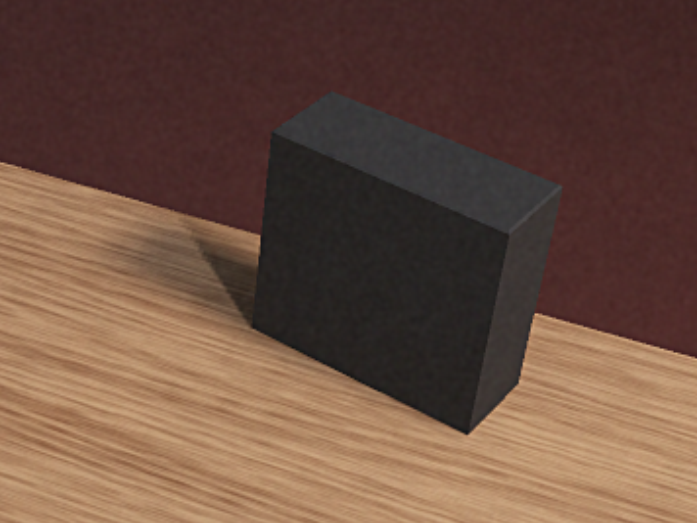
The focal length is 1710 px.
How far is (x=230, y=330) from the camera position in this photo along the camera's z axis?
533 mm

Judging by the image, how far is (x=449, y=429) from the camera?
0.506m

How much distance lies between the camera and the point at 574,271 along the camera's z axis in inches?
66.26

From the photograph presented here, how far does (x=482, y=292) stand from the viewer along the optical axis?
0.476 metres

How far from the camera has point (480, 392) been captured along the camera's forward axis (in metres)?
0.497

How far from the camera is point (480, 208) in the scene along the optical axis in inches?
18.50

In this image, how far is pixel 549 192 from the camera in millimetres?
480

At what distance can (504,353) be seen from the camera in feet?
1.644
